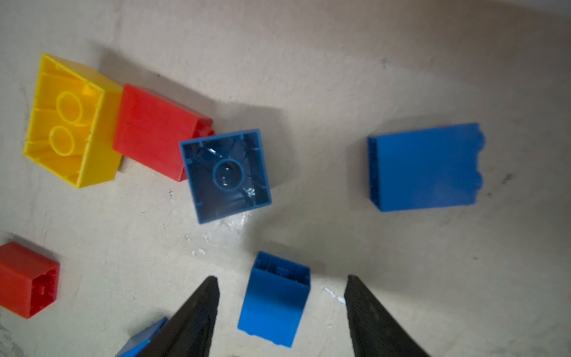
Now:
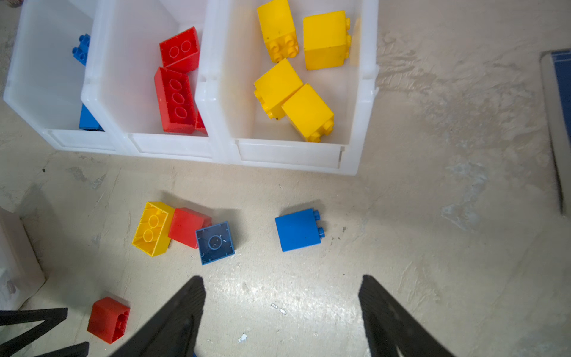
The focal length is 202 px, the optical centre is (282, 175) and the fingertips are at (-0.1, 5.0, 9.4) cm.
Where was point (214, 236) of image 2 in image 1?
[227, 161]
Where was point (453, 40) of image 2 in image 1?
out of view
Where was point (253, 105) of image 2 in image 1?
out of view
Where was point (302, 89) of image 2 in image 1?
out of view
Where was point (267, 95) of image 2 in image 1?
out of view
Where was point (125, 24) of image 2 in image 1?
out of view
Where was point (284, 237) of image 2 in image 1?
[390, 183]
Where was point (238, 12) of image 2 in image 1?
out of view
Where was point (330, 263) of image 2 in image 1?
[455, 237]
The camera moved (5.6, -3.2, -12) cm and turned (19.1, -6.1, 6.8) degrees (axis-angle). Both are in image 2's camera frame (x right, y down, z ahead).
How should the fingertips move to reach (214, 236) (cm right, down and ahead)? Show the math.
Match in image 1: (227, 161)
Lens distortion: small
Corrected for the turn = (227, 161) rotated by (-19.1, 6.1, -6.8) degrees = (251, 235)
Disparity in x = 251 - 214 = 37 px
Pixels from centre = 251 - 282 = -31 px
Depth = (focal length · move right - pixels from centre · move ahead) / disparity = (202 · 5.6 - (-31) · (-12)) / 37 = (1131.2 - 372) / 37 = 759.2 / 37 = 20.5 cm
Right of the camera ≈ -6.9 cm
Down from the camera ≈ 5.8 cm
Offset = (right, down, depth) - fingertips = (-6.9, 5.8, 20.5) - (-0.1, 5.0, 9.4) = (-6.8, 0.8, 11.1) cm
Between the fingers? no
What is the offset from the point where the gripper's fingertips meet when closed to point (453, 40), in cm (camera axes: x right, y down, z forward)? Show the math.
Match in image 1: out of view, so can't triangulate
Depth by eye ≈ 19.3 cm
Right of the camera ≈ 16.5 cm
Down from the camera ≈ -12.2 cm
Offset = (right, down, depth) - fingertips = (16.5, -12.2, 19.3) - (-0.1, 5.0, 9.4) = (16.6, -17.2, 9.9) cm
Between the fingers? no
